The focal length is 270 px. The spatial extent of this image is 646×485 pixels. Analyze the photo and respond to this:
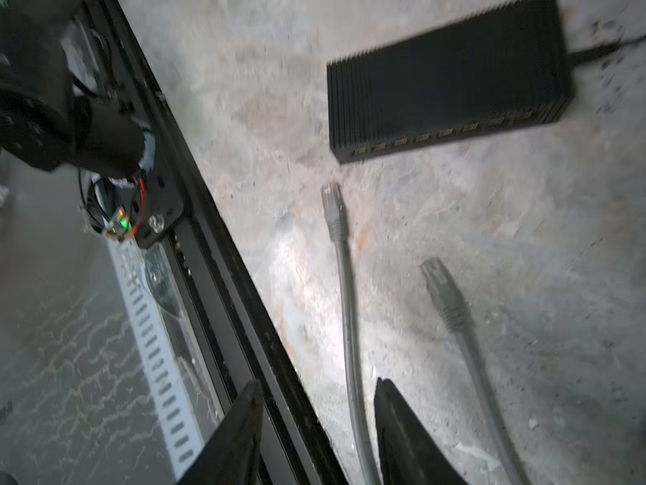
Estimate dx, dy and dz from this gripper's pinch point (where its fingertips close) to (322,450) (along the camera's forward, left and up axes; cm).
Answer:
(10.5, -0.2, -9.2)

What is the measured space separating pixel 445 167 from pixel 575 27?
110 mm

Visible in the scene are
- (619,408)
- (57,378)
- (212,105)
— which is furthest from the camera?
(57,378)

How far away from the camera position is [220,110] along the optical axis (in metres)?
0.272

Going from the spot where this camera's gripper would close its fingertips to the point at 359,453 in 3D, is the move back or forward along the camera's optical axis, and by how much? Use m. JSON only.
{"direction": "forward", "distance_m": 0.087}

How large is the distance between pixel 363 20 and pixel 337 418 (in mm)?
294

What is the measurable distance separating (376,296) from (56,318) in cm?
38.0

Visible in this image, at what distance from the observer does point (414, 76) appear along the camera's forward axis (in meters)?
0.179

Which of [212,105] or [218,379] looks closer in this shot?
[218,379]

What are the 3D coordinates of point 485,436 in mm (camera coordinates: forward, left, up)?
(164, -95, -107)

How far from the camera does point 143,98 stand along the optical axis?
1.009 feet

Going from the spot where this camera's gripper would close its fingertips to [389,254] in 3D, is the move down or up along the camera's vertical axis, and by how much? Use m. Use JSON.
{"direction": "up", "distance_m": 0.041}

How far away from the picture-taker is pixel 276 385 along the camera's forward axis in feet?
0.700

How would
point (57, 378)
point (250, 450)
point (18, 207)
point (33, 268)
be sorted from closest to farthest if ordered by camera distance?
point (250, 450), point (57, 378), point (33, 268), point (18, 207)

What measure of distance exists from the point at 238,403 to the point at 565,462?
7.20 inches

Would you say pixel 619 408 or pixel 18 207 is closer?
pixel 619 408

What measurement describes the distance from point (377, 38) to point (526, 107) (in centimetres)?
12.8

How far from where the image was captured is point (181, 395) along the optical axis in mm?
242

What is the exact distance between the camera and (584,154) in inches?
6.43

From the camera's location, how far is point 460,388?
0.172m

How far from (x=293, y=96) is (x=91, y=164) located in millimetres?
194

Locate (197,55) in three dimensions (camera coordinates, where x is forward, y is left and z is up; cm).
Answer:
(29.4, 13.9, 19.3)

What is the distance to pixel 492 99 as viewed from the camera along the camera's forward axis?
161 mm

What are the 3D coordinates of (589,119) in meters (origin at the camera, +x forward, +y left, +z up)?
(0.165, -0.160, 0.070)

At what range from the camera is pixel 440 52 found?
17.5 centimetres

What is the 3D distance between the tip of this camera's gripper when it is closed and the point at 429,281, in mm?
108

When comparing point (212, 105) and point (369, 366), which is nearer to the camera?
point (369, 366)
